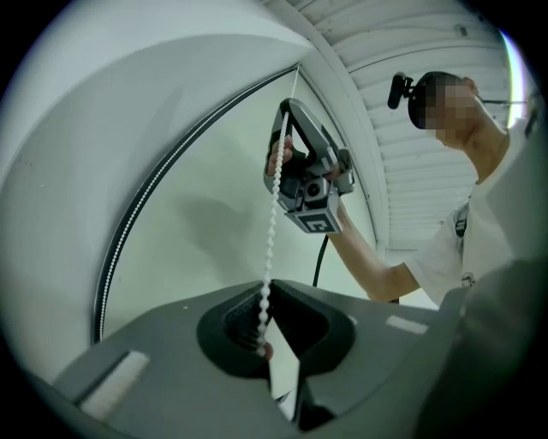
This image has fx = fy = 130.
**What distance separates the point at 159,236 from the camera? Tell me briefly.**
About 7.5 in.

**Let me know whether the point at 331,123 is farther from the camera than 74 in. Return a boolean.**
false

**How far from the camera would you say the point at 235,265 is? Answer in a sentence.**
It's 11.4 in away.

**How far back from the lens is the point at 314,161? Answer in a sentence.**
The point at 314,161 sits about 6.8 in away.

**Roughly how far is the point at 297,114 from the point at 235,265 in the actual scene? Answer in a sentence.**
I get 12.1 in.

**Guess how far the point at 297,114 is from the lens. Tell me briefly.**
Roughly 5.0 in from the viewpoint.

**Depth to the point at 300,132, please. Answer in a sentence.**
That's 5.7 in.

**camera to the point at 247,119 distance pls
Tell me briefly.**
Looks like 13.7 in.

